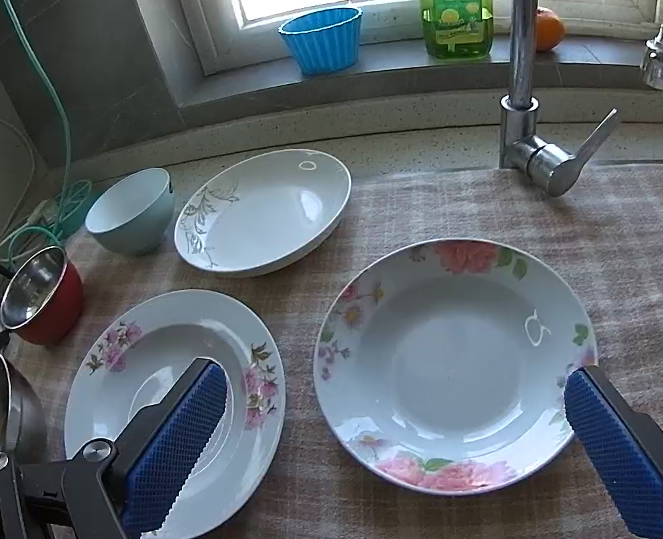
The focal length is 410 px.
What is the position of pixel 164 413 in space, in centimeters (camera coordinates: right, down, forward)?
(-4.1, 3.5, 9.0)

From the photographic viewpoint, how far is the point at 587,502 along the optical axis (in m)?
0.184

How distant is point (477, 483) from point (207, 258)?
11.77 inches

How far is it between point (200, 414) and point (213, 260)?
0.987ft

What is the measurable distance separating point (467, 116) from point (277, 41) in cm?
31.7

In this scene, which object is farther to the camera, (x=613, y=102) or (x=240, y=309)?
(x=613, y=102)

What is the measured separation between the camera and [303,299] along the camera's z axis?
13.13 inches

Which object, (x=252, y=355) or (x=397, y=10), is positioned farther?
(x=397, y=10)

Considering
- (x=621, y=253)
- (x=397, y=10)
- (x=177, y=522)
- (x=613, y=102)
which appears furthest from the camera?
(x=397, y=10)

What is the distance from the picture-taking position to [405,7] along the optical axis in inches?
19.79

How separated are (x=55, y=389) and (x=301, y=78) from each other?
18.76 inches

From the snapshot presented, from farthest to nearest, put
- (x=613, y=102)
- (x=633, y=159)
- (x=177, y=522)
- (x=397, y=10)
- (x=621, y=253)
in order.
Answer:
(x=397, y=10) → (x=613, y=102) → (x=633, y=159) → (x=621, y=253) → (x=177, y=522)

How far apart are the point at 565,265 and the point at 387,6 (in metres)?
0.453

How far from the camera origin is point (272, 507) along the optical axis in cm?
23.4

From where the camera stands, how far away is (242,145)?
0.570 meters

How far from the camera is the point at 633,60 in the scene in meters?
0.396

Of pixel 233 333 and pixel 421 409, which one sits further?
pixel 233 333

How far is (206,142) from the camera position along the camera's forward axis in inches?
22.58

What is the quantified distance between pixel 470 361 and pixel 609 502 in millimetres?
138

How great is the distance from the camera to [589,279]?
0.279 metres

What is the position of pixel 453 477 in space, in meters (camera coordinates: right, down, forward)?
(0.063, 0.116, 0.199)

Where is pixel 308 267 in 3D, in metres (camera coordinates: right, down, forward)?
(-0.020, -0.002, 0.355)

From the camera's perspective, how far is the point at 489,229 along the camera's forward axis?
333mm
